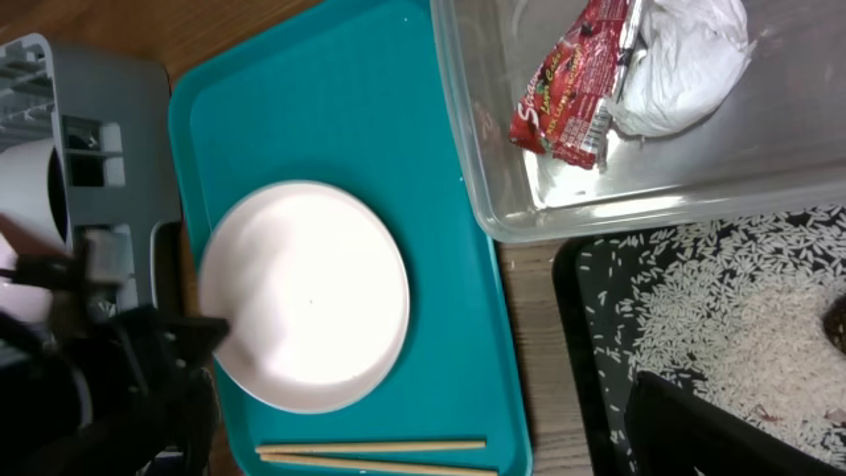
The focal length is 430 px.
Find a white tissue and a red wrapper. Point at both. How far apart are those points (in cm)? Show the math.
White tissue: at (682, 79), depth ≈ 22.6 cm
Red wrapper: at (562, 118), depth ≈ 27.0 cm
Difference in the image plane ≈ 5.0 cm
Depth difference = 27.0 − 22.6 = 4.4 cm
Distance = √(difference in the image plane² + depth difference²) = √(5.0² + 4.4²) = 6.7 cm
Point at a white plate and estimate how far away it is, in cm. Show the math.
Pixel: (304, 279)
Opposite edges: (271, 186), (340, 407)
Span in pixels = √((340 − 271)² + (407 − 186)²) = 232 px
Physical span ≈ 20.7 cm
Distance from the camera = focal length × physical span ÷ span in pixels = 430 × 20.7 ÷ 232 = 38.4 cm
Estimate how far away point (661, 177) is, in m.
0.270
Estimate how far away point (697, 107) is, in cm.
22.8
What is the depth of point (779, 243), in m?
0.245
